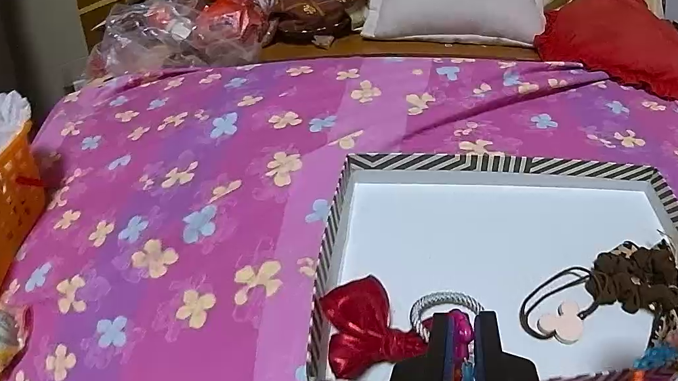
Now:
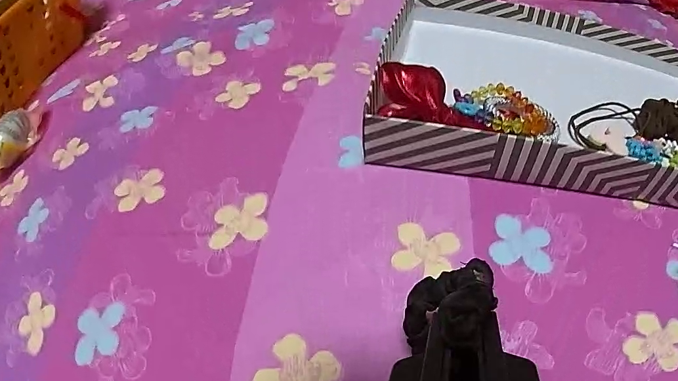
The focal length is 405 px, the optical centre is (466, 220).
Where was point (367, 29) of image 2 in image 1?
[308, 205]
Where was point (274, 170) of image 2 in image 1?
out of view
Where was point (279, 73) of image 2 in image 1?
[229, 279]
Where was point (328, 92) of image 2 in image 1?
[277, 306]
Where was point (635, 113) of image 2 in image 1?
[588, 274]
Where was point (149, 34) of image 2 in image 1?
[106, 205]
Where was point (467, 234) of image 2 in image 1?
out of view
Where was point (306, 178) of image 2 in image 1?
out of view
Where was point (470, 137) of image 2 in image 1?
out of view
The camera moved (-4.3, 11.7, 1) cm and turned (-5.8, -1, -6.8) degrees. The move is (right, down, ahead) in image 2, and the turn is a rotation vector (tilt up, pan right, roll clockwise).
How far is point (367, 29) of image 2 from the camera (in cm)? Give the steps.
In image 1: (308, 205)
Lens distortion: too large to triangulate
Estimated depth ≈ 35.5 cm
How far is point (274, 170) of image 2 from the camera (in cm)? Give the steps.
In image 1: out of view, so can't triangulate
Estimated depth ≈ 22.7 cm
